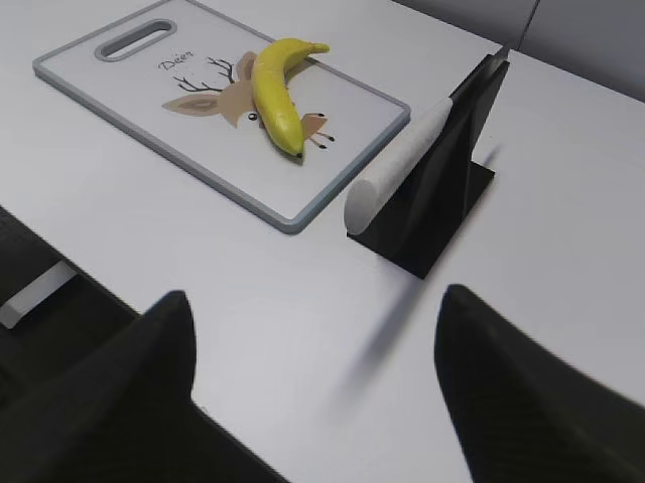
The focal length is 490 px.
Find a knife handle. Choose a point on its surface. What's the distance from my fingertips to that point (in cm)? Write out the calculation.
Where the fingertips would meet: pixel (319, 326), depth: about 12.1 cm
Knife handle: pixel (398, 166), depth: about 28.8 cm
Ahead = object depth - fingertip depth = 28.8 - 12.1 = 16.7 cm
Right of the fingertips: about 4.5 cm
Down from the fingertips: about -5.8 cm
Distance = sqrt(ahead^2 + right^2 + down^2) = sqrt(16.7^2 + 4.5^2 + (-5.8)^2) = 18.2 cm
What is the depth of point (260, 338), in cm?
37.1
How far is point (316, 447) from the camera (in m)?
0.326
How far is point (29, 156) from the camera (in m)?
0.467
